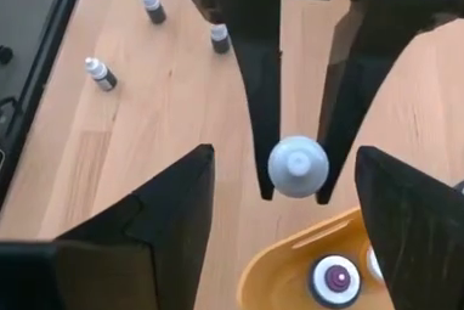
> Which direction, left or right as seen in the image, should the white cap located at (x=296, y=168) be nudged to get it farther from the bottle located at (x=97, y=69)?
right
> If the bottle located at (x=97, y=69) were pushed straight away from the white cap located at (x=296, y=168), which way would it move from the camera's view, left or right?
left
